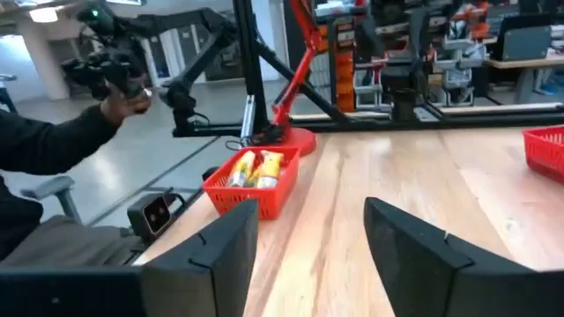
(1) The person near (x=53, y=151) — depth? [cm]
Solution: 61.7 centimeters from the camera.
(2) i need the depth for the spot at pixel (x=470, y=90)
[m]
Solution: The camera is 1.949 meters from the spot at pixel (x=470, y=90).
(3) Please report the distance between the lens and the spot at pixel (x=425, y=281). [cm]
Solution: Approximately 6.9 centimeters.
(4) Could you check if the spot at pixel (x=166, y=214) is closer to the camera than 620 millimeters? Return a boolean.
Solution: true
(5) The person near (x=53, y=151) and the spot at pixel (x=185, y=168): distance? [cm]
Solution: It's about 183.2 centimeters.
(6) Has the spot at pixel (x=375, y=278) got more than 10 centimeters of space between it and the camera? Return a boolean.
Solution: true
